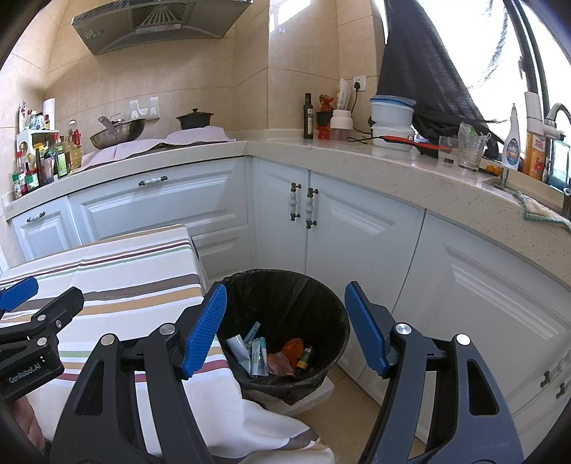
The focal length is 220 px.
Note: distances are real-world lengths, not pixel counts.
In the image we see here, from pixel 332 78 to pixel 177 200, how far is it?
3.311 feet

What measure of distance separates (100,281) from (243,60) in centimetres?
131.4

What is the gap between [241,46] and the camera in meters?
0.979

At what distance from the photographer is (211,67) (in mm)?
1061

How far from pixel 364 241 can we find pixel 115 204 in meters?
0.868

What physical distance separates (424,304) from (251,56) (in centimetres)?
131.4

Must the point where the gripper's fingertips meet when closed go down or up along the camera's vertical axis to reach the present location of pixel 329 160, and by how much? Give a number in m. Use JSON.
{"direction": "up", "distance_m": 0.192}

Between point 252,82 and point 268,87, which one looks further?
point 252,82

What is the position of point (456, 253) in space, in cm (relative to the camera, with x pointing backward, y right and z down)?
(-28.6, 28.4, 3.9)

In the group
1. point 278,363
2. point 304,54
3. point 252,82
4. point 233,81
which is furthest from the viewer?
point 233,81

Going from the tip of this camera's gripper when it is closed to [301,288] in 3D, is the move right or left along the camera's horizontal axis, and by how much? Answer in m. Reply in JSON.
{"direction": "right", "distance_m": 0.030}

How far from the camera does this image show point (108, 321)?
0.735ft

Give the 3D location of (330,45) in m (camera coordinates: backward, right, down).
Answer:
(-0.893, 0.245, -1.039)

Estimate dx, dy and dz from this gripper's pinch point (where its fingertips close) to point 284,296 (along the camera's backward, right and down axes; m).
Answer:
(-0.344, -0.005, 0.111)

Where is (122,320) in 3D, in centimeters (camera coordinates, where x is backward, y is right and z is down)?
(-23.3, -23.7, 13.0)

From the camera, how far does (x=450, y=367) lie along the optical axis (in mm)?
54

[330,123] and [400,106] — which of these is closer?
[400,106]

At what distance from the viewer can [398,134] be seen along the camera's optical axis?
667mm

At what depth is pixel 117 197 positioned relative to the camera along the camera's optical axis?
657 millimetres

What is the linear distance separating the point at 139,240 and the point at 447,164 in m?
0.831

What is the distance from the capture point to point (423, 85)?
26.17 inches

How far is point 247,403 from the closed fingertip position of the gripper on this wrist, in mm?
143

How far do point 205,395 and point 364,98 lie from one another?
122.4 centimetres

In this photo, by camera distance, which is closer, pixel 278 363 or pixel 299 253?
pixel 278 363

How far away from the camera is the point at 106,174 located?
589mm

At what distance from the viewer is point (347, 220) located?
51.2 cm

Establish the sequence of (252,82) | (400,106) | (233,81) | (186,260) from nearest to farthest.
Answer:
(186,260)
(400,106)
(252,82)
(233,81)
